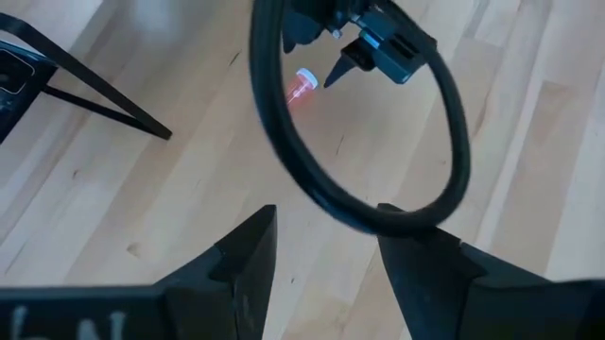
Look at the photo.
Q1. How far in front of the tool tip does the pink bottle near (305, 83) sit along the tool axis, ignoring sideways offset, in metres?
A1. 0.262 m.

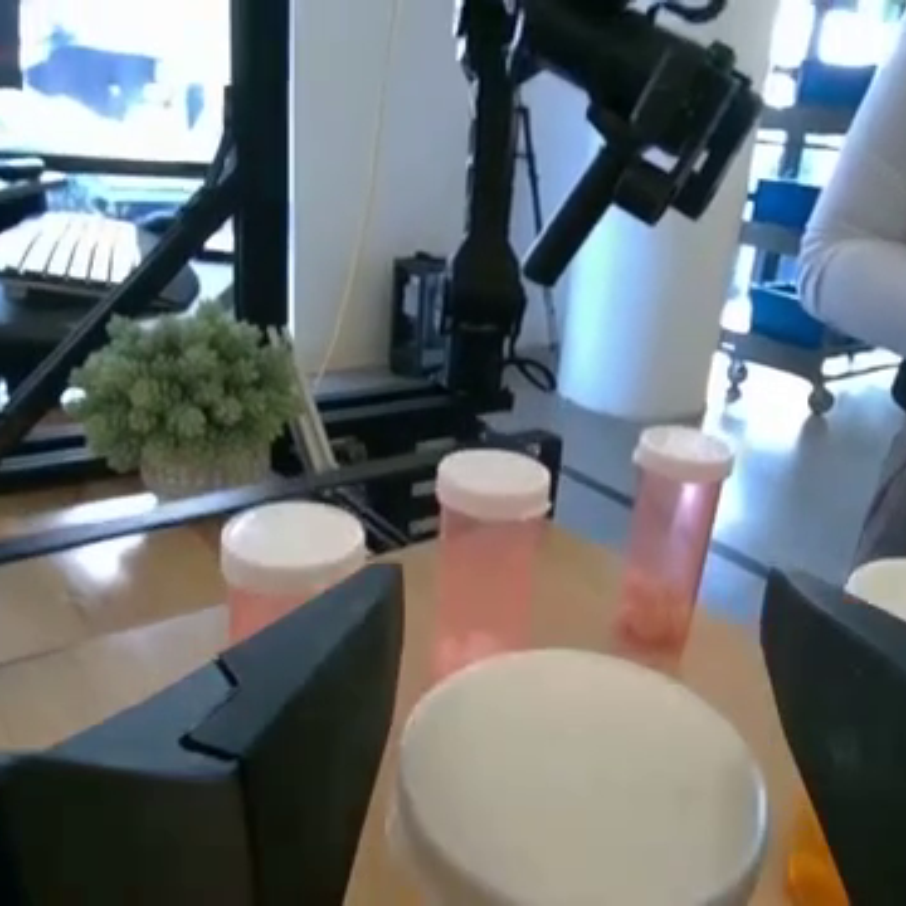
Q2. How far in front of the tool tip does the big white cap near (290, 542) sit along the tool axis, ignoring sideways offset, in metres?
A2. 0.051 m.

